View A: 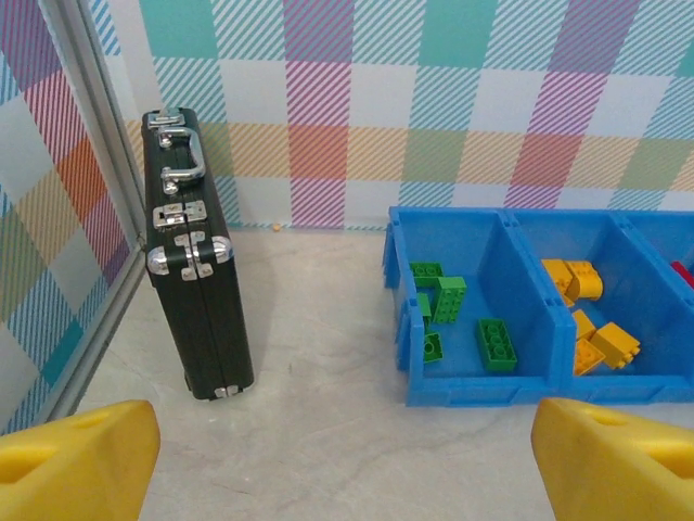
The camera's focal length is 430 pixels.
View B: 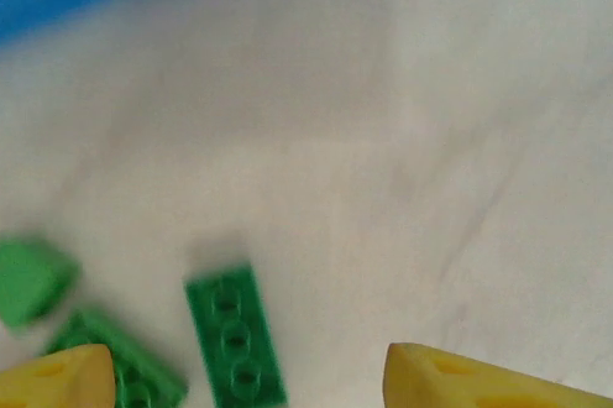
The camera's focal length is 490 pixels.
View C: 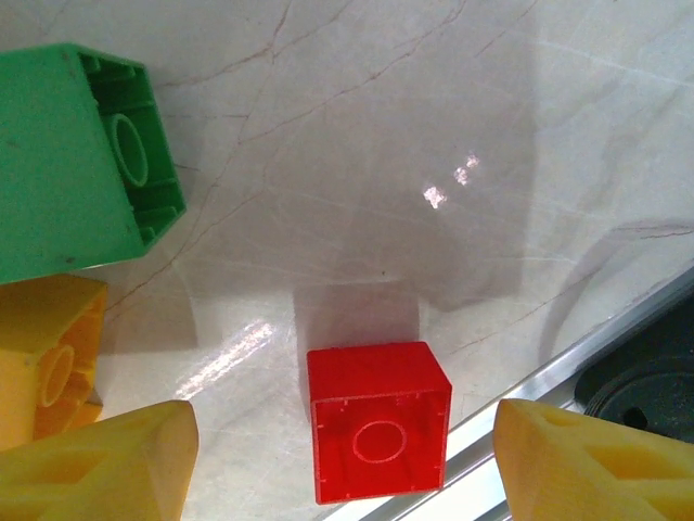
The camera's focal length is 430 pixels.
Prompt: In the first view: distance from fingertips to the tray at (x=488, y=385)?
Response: That's about 37.9 cm.

